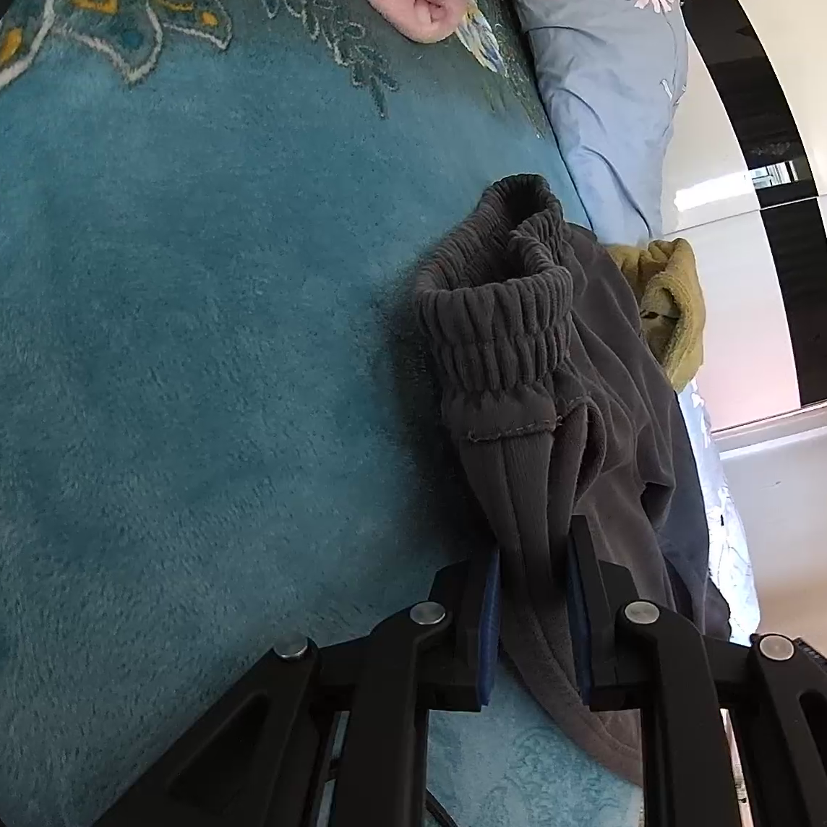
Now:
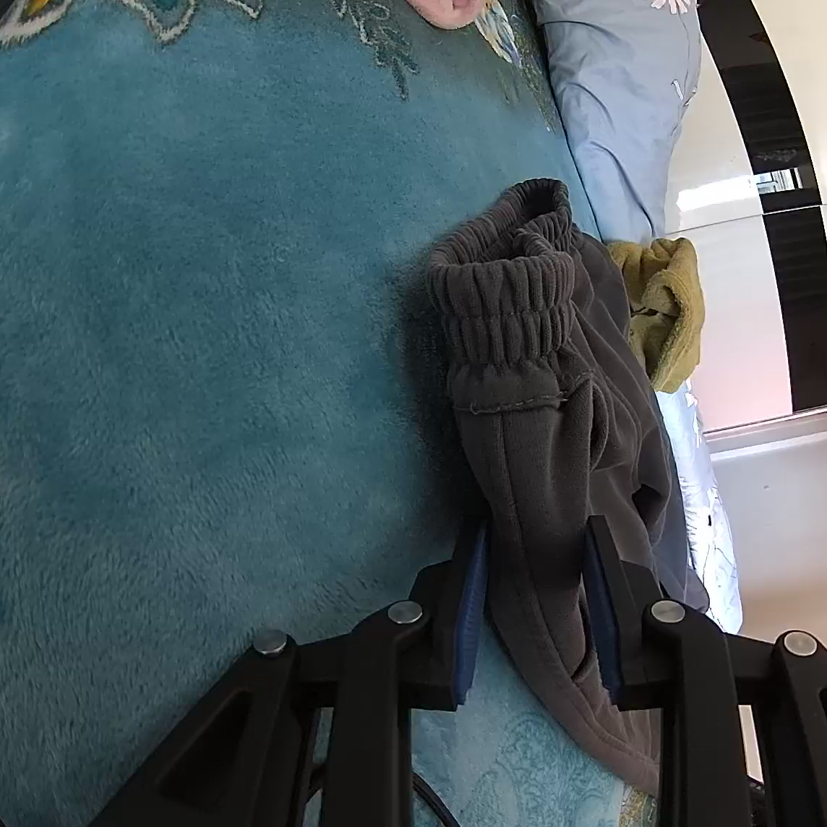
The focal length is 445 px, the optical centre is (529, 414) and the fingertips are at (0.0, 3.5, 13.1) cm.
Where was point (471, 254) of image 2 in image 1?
[457, 269]
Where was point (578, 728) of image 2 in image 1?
[589, 740]
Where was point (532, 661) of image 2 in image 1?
[538, 681]
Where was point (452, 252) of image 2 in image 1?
[439, 270]
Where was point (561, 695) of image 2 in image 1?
[570, 710]
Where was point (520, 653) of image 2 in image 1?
[526, 672]
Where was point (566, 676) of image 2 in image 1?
[574, 694]
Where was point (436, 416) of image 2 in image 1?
[427, 437]
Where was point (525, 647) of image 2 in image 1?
[531, 668]
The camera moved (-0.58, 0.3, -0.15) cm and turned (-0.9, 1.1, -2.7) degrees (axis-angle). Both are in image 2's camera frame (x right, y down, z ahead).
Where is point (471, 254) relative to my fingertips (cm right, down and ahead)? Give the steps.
Match in image 1: (457, 269)
Lens distortion: small
With the camera's turn undone = (457, 269) rotated by (0.9, -1.1, 2.7) degrees = (455, 257)
Parallax in x = 455 - 471 = -16 px
Pixels from centre = 455 - 529 = -74 px
Depth = (focal length * move right - pixels from centre * move ahead) / parallax = (445 * (-0.58) - (-74) * (-0.15)) / (-16) = (-258.1 - 11.1) / (-16) = -269.2 / (-16) = 16.8 cm
Right of the camera ≈ -2.3 cm
Down from the camera ≈ -6.4 cm
Offset = (right, down, depth) - fingertips = (-2.3, -6.4, 16.8) - (0.0, 3.5, 13.1) = (-2.3, -9.9, 3.7) cm
Would closing now pinch that exact spot? no
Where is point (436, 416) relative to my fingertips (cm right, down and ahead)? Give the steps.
Match in image 1: (427, 437)
Lens distortion: small
With the camera's turn undone = (427, 437) rotated by (0.9, -1.1, 2.7) degrees = (417, 425)
Parallax in x = 417 - 436 = -19 px
Pixels from centre = 417 - 529 = -112 px
Depth = (focal length * move right - pixels from centre * move ahead) / parallax = (445 * (-0.58) - (-112) * (-0.15)) / (-19) = (-258.1 - 16.8) / (-19) = -274.9 / (-19) = 14.5 cm
Right of the camera = (x - centre x) * depth / focal length = (436 - 529) * 14.5 / 445 = -3.0 cm
Down from the camera = (y - centre y) * depth / focal length = (416 - 414) * 14.5 / 445 = 0.1 cm
Offset = (right, down, depth) - fingertips = (-3.0, 0.1, 14.5) - (0.0, 3.5, 13.1) = (-3.0, -3.4, 1.4) cm
Would closing now pinch that exact spot? no
